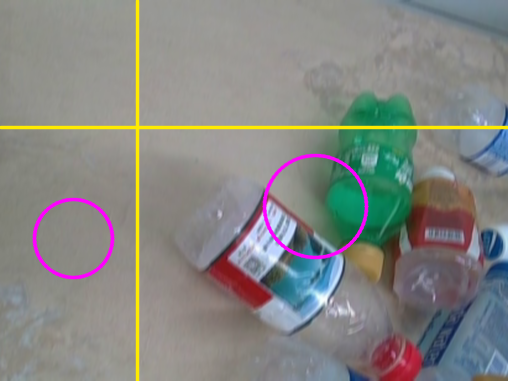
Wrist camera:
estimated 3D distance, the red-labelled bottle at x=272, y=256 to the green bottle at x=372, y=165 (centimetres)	12.3
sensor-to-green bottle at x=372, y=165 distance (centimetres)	34.7
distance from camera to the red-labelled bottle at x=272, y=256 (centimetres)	26.5
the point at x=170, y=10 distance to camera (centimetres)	41.8
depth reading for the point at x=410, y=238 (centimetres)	34.1
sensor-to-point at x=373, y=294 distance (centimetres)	29.7
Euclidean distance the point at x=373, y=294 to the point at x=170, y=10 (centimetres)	28.9
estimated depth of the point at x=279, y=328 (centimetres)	28.3
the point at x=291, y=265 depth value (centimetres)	26.7
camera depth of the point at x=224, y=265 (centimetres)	26.5
